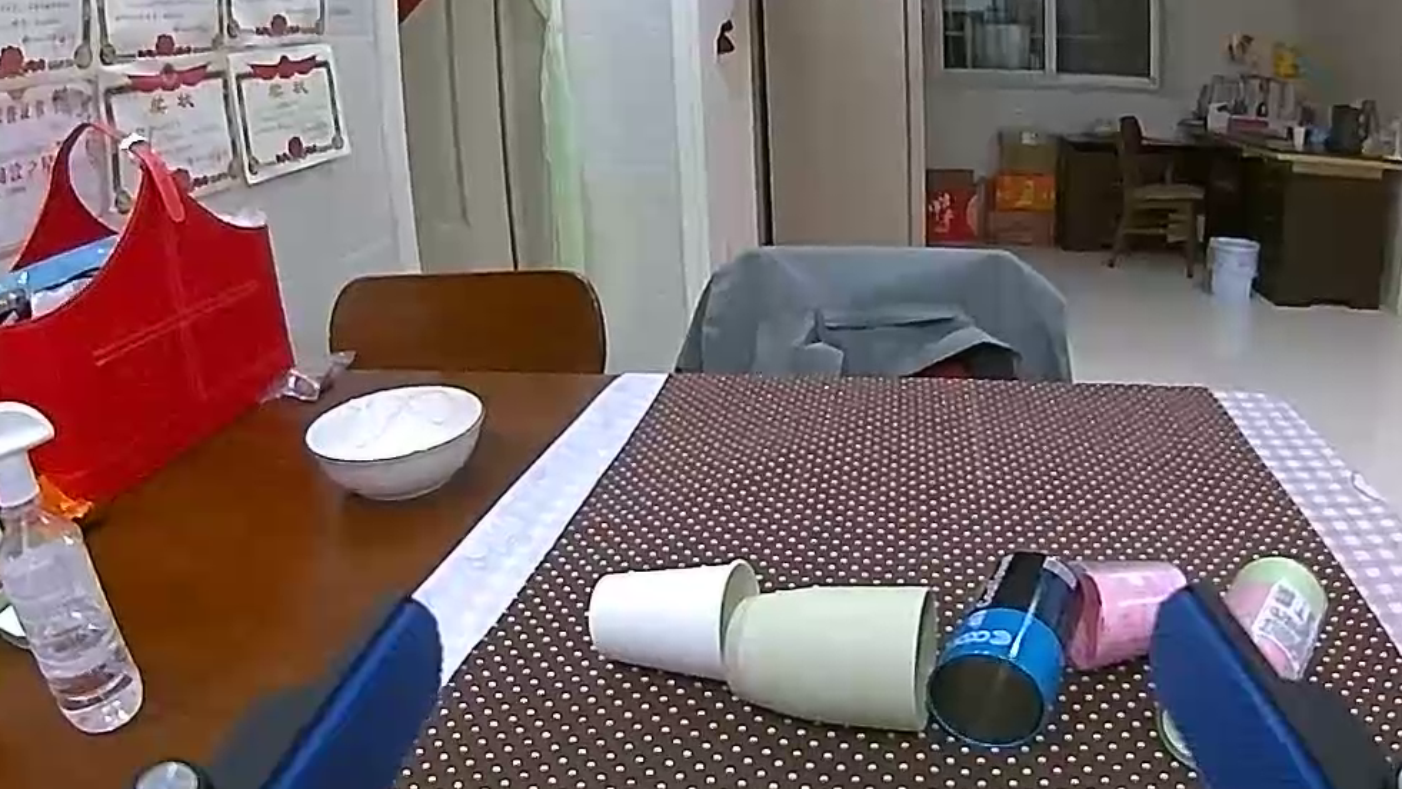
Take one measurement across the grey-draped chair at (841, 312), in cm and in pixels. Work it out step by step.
Physical span ≈ 49.8 cm
Endpoints: (694, 311), (1067, 314)
Apparent span = √((1067 - 694)² + (314 - 311)²) = 373 px
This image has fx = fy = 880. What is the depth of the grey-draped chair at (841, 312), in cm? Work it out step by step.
Depth = focal length · physical span / apparent span = 880 · 49.8 / 373 = 117.5 cm
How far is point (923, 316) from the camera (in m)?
1.149
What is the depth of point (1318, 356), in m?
2.962
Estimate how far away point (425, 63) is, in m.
2.259
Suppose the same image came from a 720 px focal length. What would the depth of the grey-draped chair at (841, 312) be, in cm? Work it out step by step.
Depth = focal length · physical span / apparent span = 720 · 49.8 / 373 = 96.1 cm
